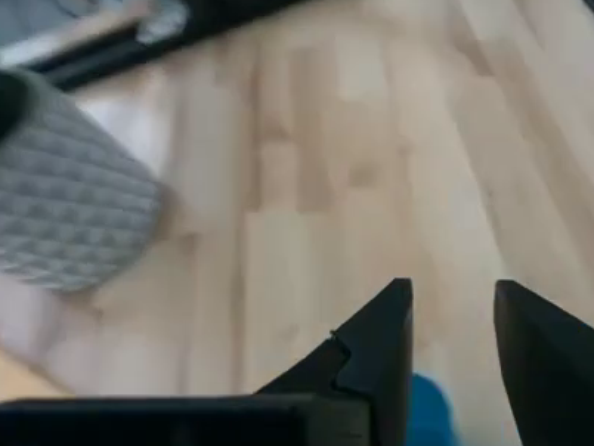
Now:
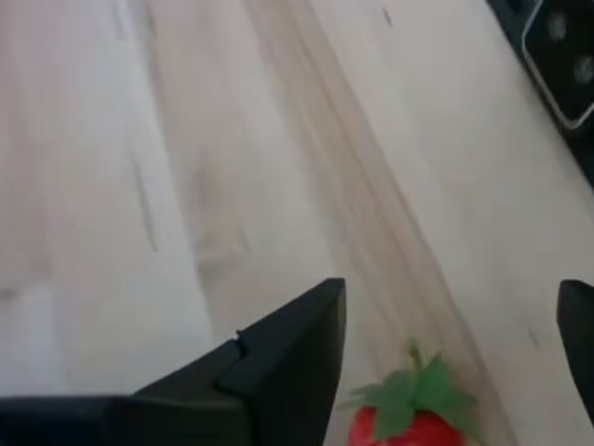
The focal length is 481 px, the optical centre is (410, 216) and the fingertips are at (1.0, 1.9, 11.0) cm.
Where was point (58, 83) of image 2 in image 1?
[440, 225]
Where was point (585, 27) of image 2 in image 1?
out of view
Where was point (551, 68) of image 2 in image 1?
out of view
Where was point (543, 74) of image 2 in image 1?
out of view
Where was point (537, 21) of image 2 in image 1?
out of view
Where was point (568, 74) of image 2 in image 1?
out of view
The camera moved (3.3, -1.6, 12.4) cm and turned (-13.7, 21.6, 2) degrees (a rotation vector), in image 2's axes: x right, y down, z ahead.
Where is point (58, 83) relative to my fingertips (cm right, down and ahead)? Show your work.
Same point in image 1: (440, 225)
Lens distortion: small
Corrected for the turn = (440, 225) rotated by (13.7, -21.6, -2) degrees = (249, 107)
Disparity in x = 249 - 58 = 191 px
Pixels from centre = 249 - 410 = -161 px
Depth = (focal length * move right - pixels from centre * move ahead) / disparity = (481 * 3.3 - (-161) * 12.4) / 191 = (1587.3 - (-1996.4)) / 191 = 3583.7 / 191 = 18.8 cm
Right of the camera ~ -14.0 cm
Down from the camera ~ -5.3 cm
Offset = (right, down, depth) - fingertips = (-14.0, -5.3, 18.8) - (1.0, 1.9, 11.0) = (-15.0, -7.2, 7.8) cm
Between the fingers? no
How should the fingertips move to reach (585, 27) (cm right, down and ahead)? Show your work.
Same point in image 1: out of view, so can't triangulate
Depth ~ 15.0 cm
Right of the camera = (x - centre x) * depth / focal length = (585 - 410) * 15.0 / 481 = 5.5 cm
Down from the camera = (y - centre y) * depth / focal length = (27 - 216) * 15.0 / 481 = -5.9 cm
Offset = (right, down, depth) - fingertips = (5.5, -5.9, 15.0) - (1.0, 1.9, 11.0) = (4.5, -7.8, 4.0) cm
Between the fingers? no
